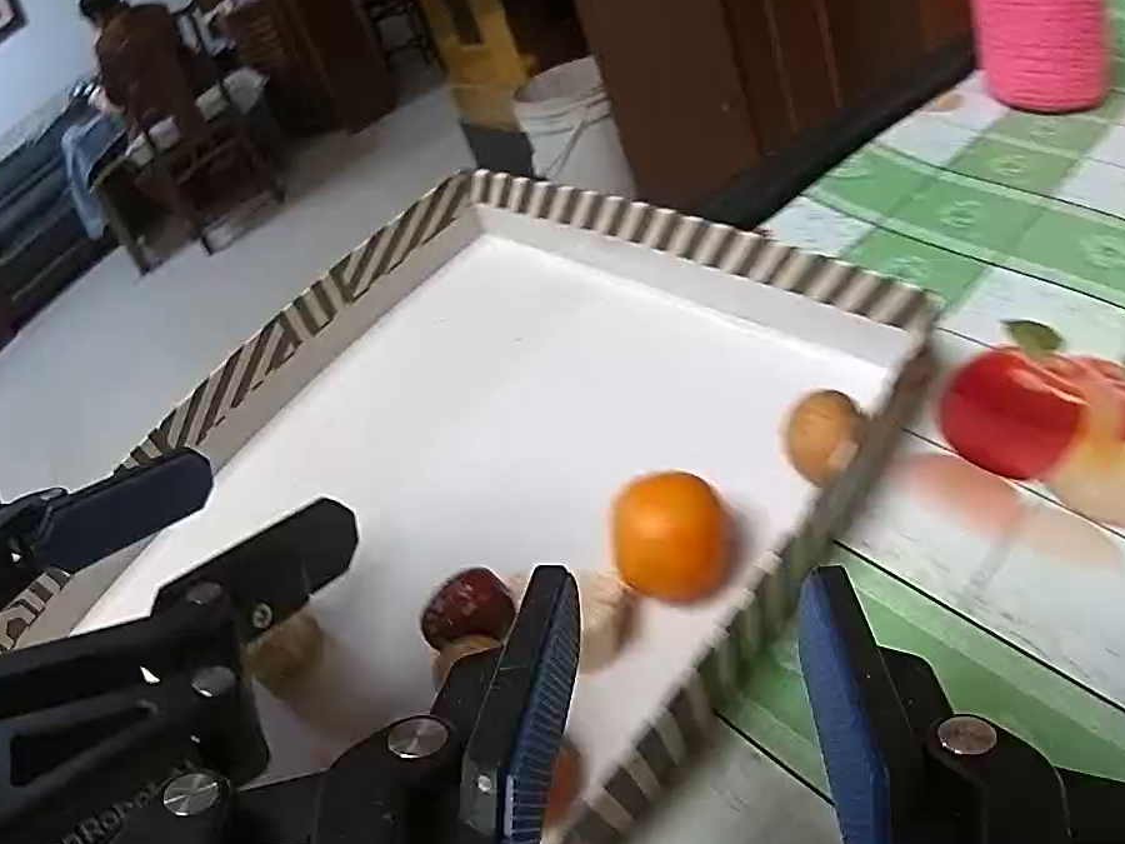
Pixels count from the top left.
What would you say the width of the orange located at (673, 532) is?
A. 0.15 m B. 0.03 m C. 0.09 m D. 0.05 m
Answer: B
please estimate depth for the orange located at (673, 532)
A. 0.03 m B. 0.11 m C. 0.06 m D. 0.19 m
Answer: D
